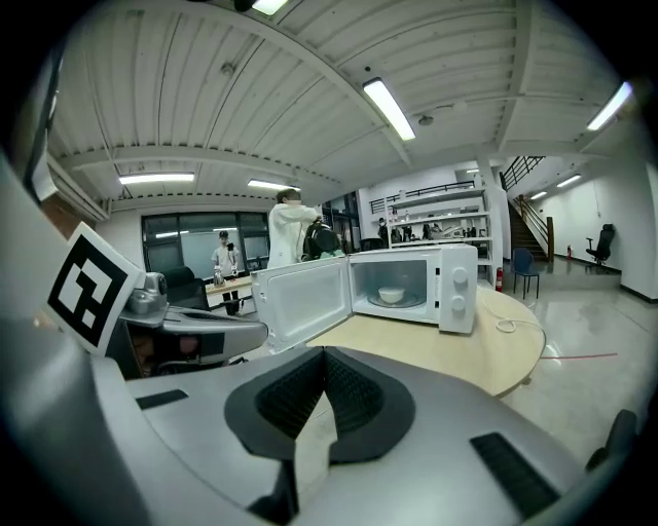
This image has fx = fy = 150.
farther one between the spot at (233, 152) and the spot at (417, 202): The spot at (417, 202)
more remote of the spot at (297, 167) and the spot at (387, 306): The spot at (297, 167)
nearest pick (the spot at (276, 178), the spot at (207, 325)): The spot at (207, 325)
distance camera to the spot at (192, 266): 3.30 m
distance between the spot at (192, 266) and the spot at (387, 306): 4.56 m
